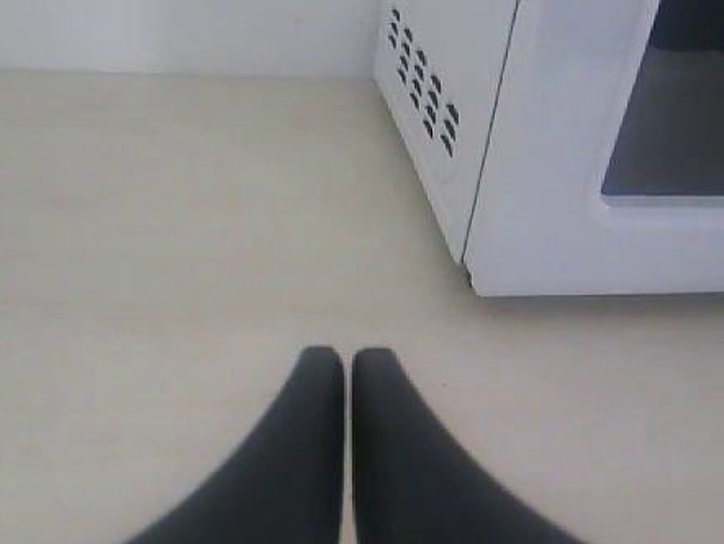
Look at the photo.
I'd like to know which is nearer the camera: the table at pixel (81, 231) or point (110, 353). Point (110, 353), it seems.
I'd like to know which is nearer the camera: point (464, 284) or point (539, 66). Point (539, 66), it seems.
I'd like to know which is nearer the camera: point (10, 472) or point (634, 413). Point (10, 472), it seems.
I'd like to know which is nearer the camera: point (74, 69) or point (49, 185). Point (49, 185), it seems.
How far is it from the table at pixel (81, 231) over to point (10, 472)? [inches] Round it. Somewhere around 7 in.
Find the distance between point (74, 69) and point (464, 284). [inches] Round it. Around 15 in, point to point.
